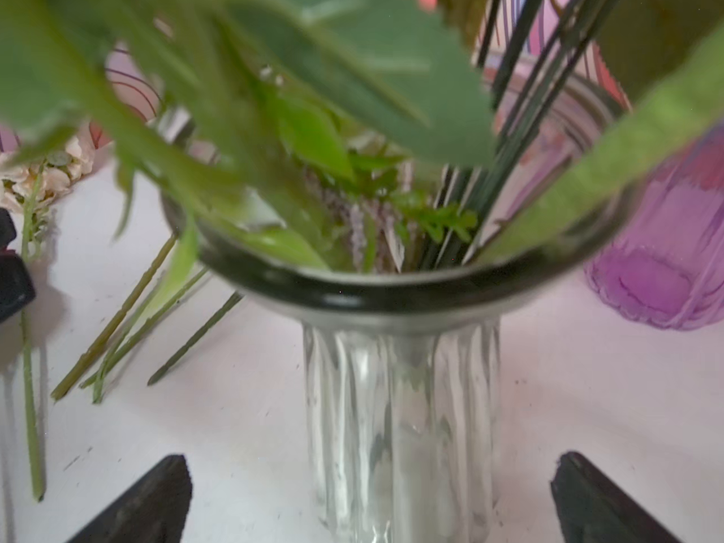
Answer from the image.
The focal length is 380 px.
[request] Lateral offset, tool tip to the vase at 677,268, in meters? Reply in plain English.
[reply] That's 0.212m to the right.
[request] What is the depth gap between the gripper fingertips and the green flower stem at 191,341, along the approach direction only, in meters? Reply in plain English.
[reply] The green flower stem at 191,341 is 0.188m ahead.
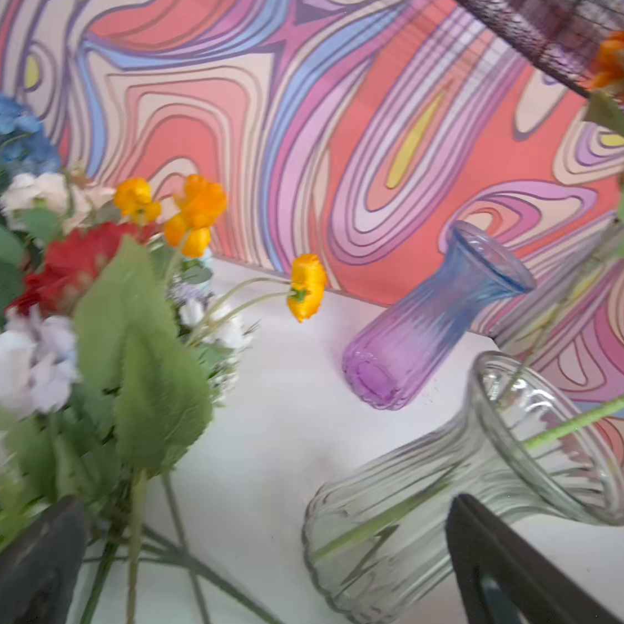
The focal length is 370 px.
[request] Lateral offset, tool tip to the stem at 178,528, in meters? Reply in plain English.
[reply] That's 0.063m to the left.
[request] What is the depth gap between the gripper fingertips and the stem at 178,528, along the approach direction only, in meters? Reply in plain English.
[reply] The stem at 178,528 is 0.121m ahead.
